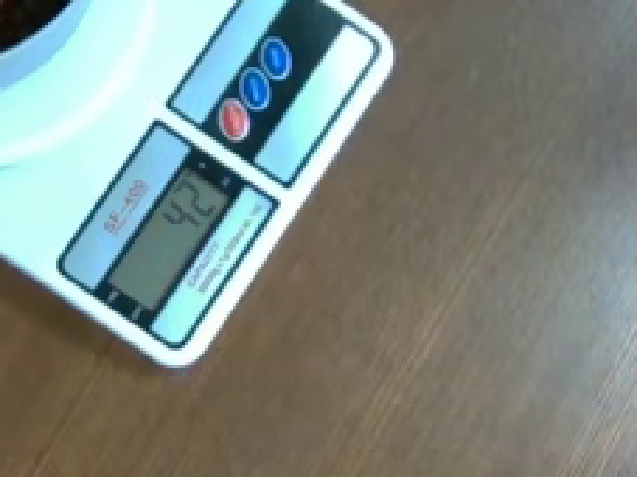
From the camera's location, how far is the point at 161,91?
1.124 feet

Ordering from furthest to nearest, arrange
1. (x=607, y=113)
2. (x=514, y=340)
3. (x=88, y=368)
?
(x=607, y=113) → (x=514, y=340) → (x=88, y=368)

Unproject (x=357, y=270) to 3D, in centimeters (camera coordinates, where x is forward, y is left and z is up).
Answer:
(36.0, -1.3, -1.3)

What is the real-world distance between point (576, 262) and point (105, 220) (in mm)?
180

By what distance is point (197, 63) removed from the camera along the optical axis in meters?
0.348

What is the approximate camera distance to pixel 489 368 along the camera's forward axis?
0.358m

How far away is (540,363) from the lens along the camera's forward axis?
361 millimetres

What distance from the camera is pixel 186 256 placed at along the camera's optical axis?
0.334 m

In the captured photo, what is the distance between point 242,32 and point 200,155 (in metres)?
0.051

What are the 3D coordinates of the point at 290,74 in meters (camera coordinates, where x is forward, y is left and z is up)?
(0.356, 0.012, 0.061)

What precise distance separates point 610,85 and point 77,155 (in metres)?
0.212

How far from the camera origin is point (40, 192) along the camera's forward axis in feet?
1.066

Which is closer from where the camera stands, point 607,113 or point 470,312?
point 470,312

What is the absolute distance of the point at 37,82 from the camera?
31.7cm

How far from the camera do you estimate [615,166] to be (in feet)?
1.262

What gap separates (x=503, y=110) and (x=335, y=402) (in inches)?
5.26

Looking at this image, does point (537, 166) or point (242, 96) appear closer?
point (242, 96)

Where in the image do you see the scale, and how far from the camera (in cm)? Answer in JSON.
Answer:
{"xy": [211, 158], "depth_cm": 34.3}
